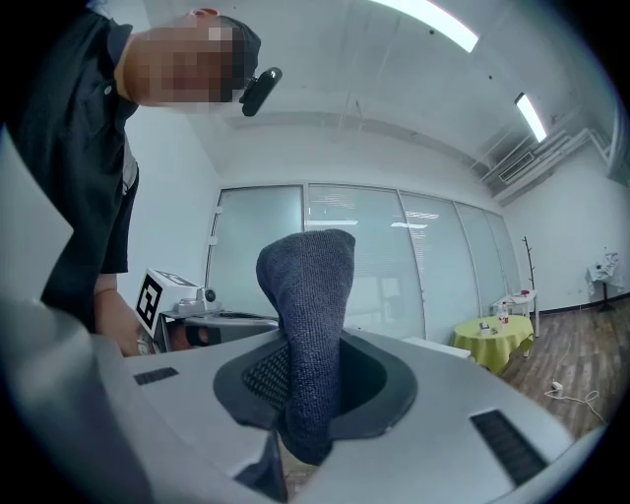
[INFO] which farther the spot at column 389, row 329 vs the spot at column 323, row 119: the spot at column 323, row 119
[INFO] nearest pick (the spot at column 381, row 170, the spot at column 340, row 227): the spot at column 340, row 227
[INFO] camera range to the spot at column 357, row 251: 134 cm
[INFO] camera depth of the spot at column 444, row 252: 142 cm
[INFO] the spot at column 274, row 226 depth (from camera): 133 cm
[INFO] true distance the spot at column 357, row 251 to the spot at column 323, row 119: 196 cm
